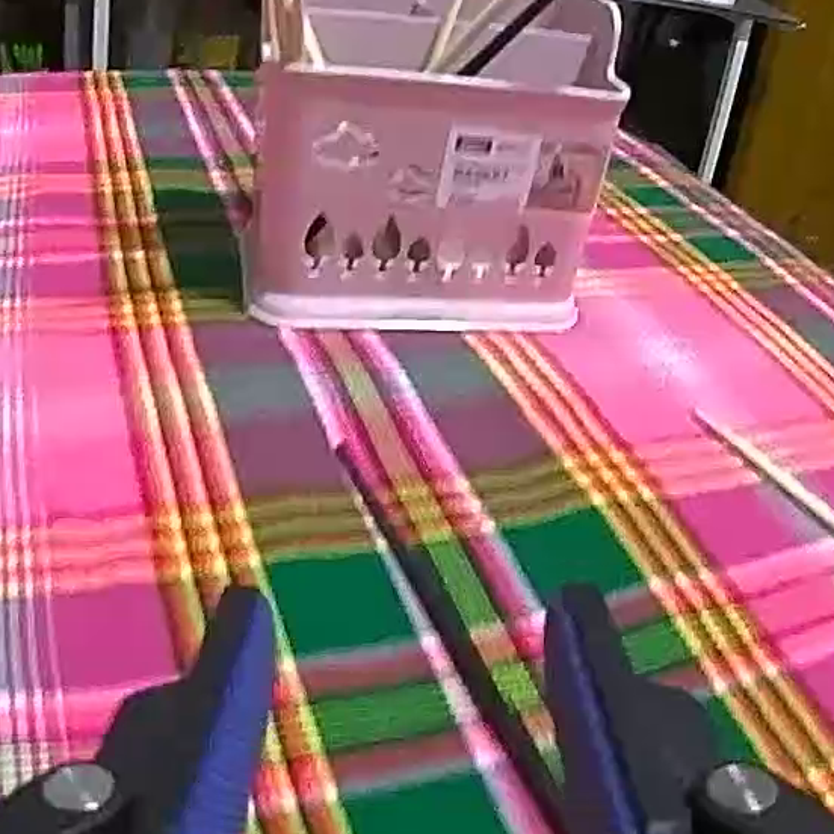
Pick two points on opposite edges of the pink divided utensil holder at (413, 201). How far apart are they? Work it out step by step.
True size ~ 14.0 cm
Opposite edges: (259, 132), (604, 168)
Size in the image = sqrt((604 - 259)**2 + (168 - 132)**2) = 347 px
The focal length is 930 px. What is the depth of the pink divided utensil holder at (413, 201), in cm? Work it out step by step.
Depth = focal length * true size / size in the image = 930 * 14.0 / 347 = 37.5 cm
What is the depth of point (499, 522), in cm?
29.6
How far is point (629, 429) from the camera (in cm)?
34.7
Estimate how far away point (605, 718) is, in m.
0.087
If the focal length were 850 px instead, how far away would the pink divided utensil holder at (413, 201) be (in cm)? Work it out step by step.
Depth = focal length * true size / size in the image = 850 * 14.0 / 347 = 34.3 cm
